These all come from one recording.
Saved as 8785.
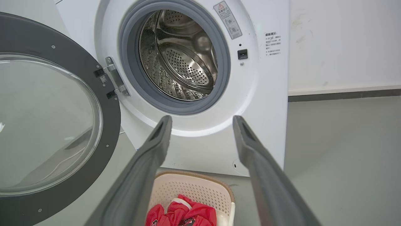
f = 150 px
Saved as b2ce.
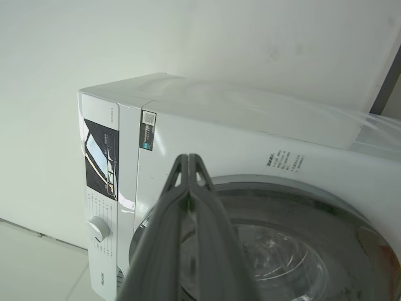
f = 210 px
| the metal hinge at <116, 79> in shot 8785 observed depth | 21 in |
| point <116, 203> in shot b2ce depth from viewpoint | 16 in |
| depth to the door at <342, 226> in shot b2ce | 12 in |
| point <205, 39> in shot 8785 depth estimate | 29 in |
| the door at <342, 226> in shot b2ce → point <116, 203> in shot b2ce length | 15 in |
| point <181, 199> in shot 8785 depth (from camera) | 22 in |
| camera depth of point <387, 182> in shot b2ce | 12 in |
